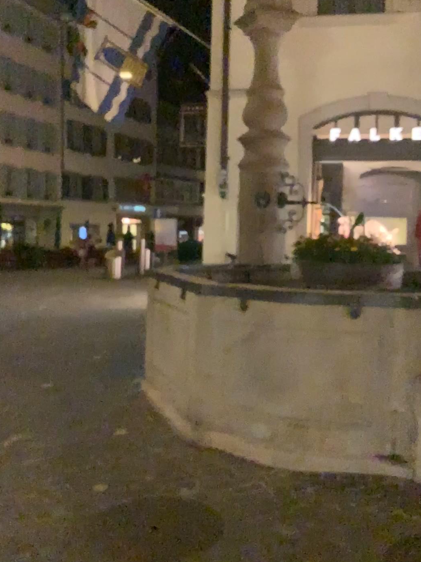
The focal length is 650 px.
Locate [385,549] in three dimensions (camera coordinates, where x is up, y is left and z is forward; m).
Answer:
(-1.26, -0.82, 3.08)

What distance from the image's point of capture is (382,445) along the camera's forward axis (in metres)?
4.01

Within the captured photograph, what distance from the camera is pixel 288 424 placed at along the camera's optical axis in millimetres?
4144

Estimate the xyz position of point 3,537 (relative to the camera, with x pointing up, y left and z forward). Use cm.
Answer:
(-128, 103, 329)

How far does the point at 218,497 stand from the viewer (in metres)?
3.65

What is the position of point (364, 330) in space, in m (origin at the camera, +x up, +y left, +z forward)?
(-0.31, -0.94, 4.01)

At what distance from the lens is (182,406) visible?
466 cm

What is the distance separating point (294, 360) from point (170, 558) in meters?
1.51

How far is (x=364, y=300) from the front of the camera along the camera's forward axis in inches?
157

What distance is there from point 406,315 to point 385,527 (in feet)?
4.15

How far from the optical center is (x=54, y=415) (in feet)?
16.3

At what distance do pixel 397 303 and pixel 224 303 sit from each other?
1.14 metres

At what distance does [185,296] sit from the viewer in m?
4.66

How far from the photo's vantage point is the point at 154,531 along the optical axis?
10.8 feet

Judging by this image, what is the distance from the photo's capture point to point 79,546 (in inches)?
125
